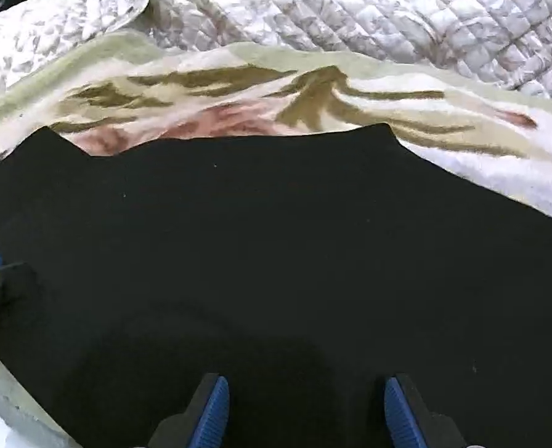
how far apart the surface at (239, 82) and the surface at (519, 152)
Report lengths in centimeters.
29.9 centimeters
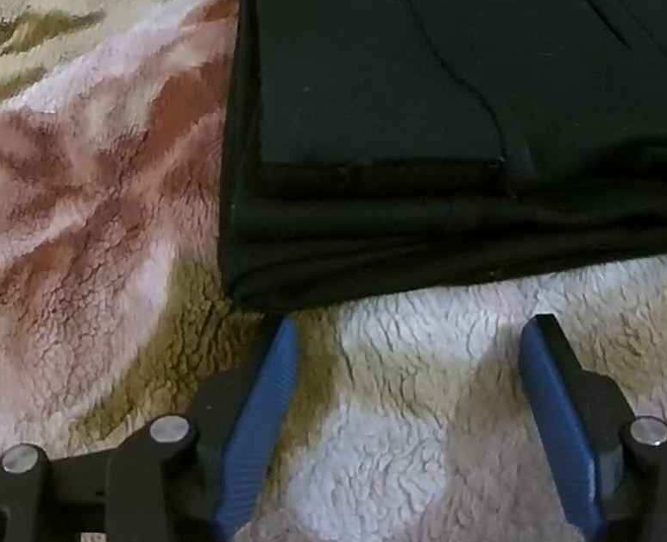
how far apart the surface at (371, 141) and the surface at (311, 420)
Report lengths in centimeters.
6.2 centimeters
